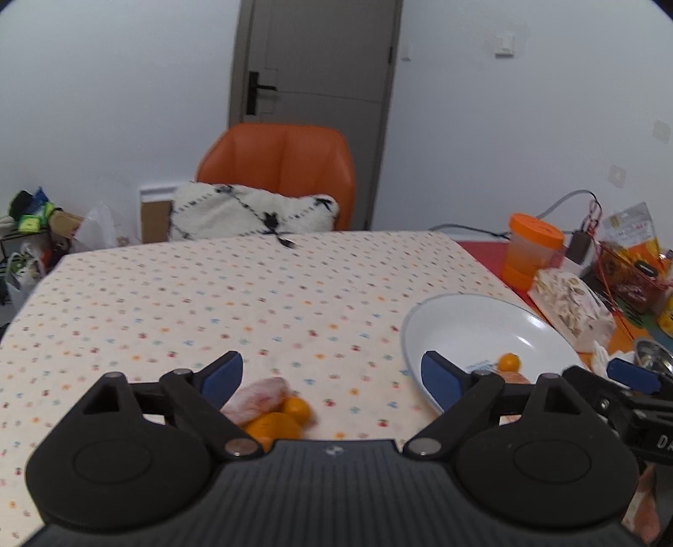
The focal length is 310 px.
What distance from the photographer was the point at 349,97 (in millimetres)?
1513

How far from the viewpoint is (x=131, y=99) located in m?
1.130

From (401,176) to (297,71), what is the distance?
794 millimetres

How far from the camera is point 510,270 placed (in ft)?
1.506

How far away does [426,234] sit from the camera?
0.585m

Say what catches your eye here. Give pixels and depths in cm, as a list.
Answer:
- small round orange fruit [297, 408]: 21.0 cm
- larger orange fruit [271, 427]: 18.2 cm
- peeled pink-fleshed citrus segment [259, 400]: 19.2 cm

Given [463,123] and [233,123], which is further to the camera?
[233,123]

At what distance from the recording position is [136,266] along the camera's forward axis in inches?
15.01

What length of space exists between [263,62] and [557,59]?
131.7 cm

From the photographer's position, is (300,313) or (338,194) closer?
(300,313)

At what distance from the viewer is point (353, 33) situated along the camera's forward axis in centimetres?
130.3

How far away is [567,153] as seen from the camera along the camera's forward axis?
2.243 ft

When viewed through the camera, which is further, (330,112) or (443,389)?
(330,112)

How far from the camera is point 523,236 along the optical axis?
418 mm

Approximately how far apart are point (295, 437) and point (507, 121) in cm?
115.5

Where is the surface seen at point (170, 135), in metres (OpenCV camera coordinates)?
(-0.838, -0.742, 1.315)

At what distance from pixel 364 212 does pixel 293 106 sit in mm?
794

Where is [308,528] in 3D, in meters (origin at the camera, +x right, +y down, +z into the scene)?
(-0.004, 0.039, 0.038)
